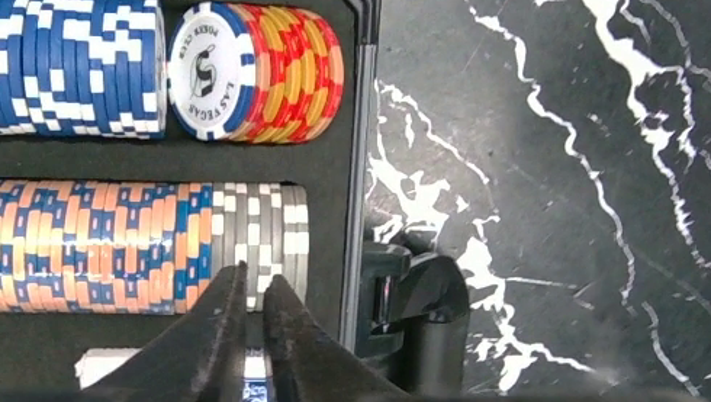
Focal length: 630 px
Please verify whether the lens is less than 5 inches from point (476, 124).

No.

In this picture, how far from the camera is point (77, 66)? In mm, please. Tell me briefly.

The distance between the lens and point (77, 66) is 151 millimeters.

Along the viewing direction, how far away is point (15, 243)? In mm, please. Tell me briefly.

The camera is separated from point (15, 243) by 156 millimeters.

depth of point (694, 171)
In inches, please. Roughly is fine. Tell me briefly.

In camera coordinates, point (694, 171) has a depth of 11 inches.

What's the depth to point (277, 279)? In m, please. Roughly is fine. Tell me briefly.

The z-distance from the camera to point (277, 279) is 0.13 meters.

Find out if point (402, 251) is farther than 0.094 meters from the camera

Yes.

